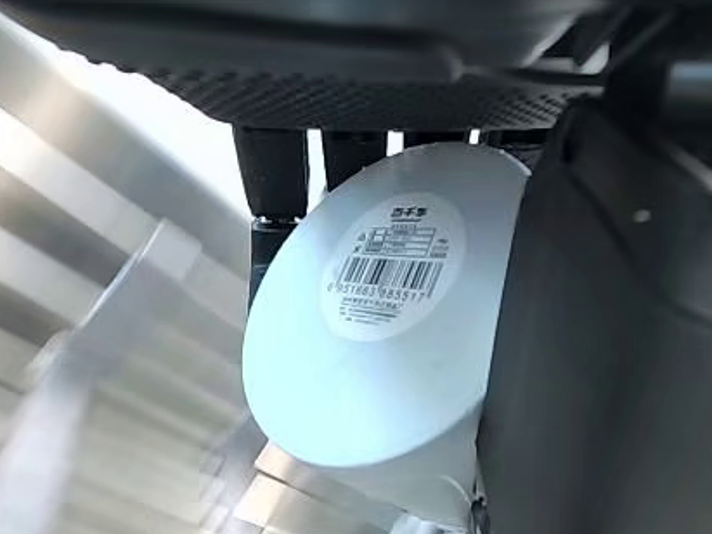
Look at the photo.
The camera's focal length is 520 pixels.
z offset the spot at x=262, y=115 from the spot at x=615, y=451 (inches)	1.4
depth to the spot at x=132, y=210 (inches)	12.0
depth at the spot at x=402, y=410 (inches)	3.1
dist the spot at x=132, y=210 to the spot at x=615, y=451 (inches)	11.8
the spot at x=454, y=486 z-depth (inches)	3.1
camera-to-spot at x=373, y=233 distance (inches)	4.0
